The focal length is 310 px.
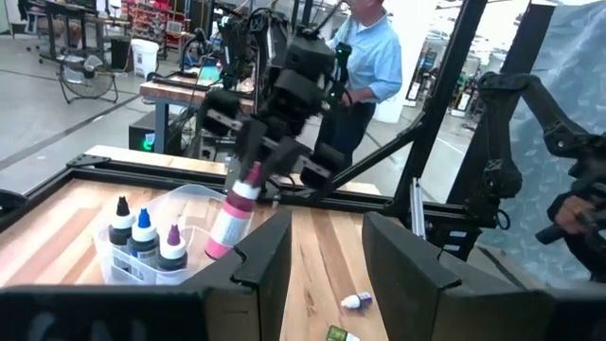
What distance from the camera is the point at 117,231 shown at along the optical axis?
387 millimetres

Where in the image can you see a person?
(368,65)

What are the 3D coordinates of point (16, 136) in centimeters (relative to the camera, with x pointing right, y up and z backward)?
(-237.2, 29.7, -249.6)

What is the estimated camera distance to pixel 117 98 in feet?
13.050

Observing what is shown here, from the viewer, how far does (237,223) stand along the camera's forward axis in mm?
347

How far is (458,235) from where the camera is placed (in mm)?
808

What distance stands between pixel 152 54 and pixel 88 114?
1565mm

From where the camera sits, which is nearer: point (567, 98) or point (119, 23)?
point (567, 98)

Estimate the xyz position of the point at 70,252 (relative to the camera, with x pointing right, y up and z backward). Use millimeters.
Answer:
(-349, -118, -452)

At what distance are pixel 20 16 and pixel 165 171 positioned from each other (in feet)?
19.448

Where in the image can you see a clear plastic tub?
[194,205]

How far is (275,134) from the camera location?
0.380 m

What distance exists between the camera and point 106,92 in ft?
13.028

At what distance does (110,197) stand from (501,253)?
283.1 cm

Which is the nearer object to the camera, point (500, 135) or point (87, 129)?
point (500, 135)

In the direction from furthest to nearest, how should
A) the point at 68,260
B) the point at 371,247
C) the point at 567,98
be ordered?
1. the point at 567,98
2. the point at 68,260
3. the point at 371,247

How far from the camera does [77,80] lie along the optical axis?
154.80 inches

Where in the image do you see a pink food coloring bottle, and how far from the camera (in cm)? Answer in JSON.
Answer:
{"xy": [230, 217], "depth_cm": 34.5}

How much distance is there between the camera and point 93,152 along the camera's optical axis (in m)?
0.726

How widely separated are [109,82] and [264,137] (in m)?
4.866
